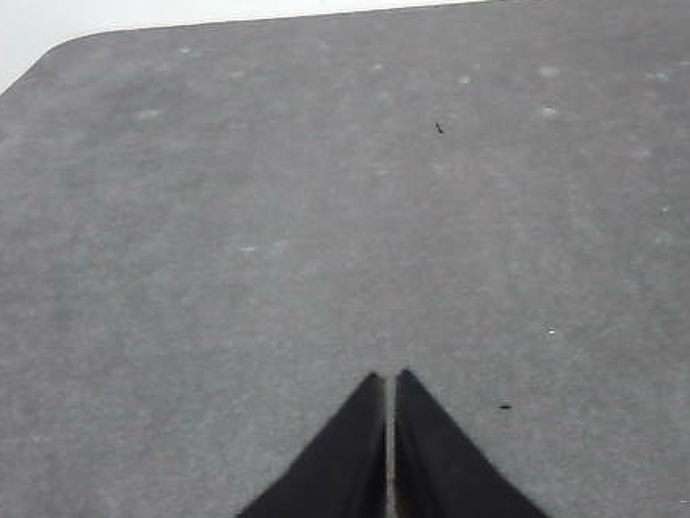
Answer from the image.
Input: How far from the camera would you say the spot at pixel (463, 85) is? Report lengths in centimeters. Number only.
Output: 51.9
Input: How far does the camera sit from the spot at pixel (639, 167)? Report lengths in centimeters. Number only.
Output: 40.3
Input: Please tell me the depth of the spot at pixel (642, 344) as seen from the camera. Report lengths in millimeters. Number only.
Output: 290
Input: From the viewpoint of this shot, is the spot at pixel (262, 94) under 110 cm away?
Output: Yes.
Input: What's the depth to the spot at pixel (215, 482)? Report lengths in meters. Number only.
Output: 0.258
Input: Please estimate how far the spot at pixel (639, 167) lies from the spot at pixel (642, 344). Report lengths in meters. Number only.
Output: 0.152
